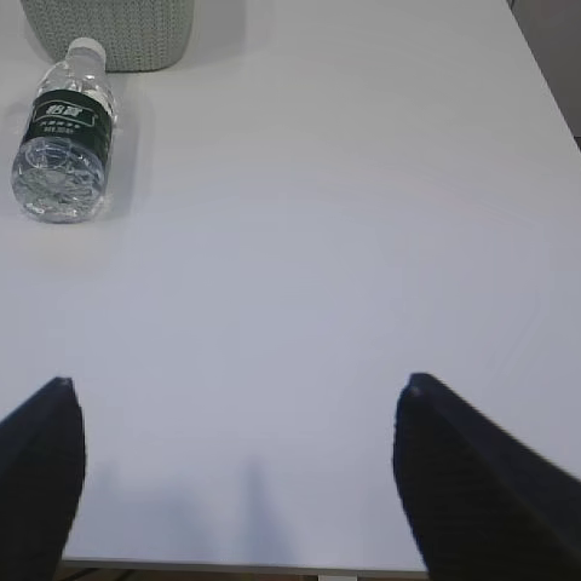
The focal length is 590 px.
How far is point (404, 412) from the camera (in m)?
0.112
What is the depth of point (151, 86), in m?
0.540
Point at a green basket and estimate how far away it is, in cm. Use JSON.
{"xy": [109, 27], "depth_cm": 50.1}
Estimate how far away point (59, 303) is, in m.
0.391
